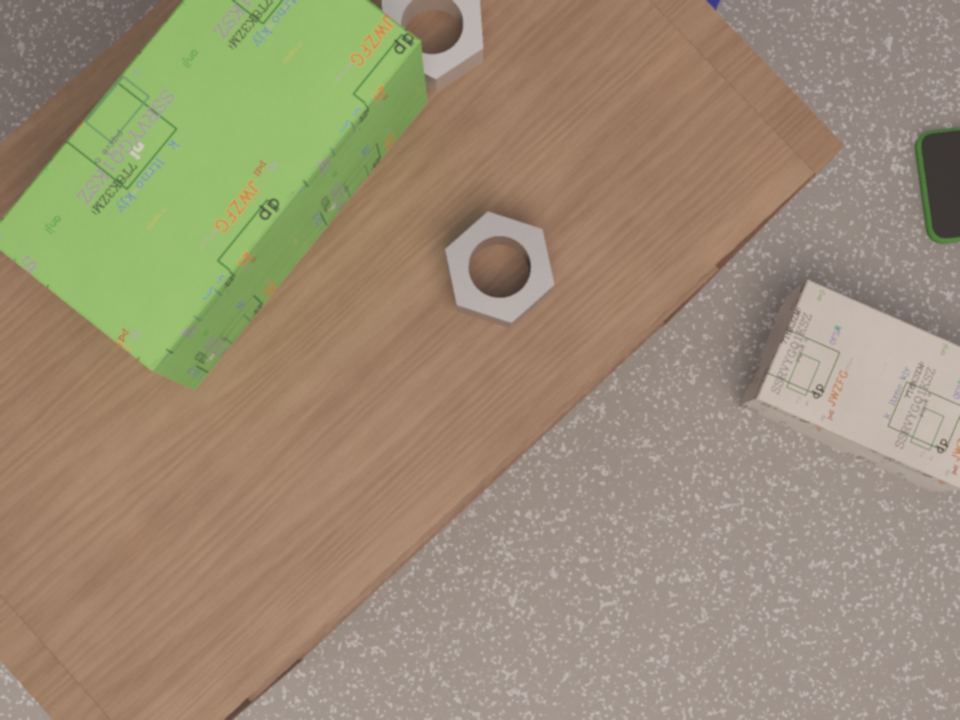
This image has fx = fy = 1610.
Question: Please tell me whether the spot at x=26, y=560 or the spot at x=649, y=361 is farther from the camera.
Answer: spot at x=649, y=361

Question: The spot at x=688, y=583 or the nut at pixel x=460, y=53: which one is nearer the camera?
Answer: nut at pixel x=460, y=53

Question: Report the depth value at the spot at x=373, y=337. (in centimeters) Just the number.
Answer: 53

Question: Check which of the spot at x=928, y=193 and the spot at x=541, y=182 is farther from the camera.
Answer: spot at x=928, y=193

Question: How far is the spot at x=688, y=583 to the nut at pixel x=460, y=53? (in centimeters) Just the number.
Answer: 51

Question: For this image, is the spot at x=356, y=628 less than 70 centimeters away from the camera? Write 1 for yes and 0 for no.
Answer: 0

